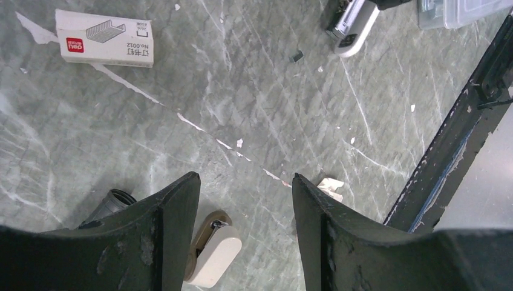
### Checking alignment with the small white box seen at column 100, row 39: does the arm go left or right?
left

### Would the hand remain short of the small white box following a 50 mm forward move along its axis?
yes

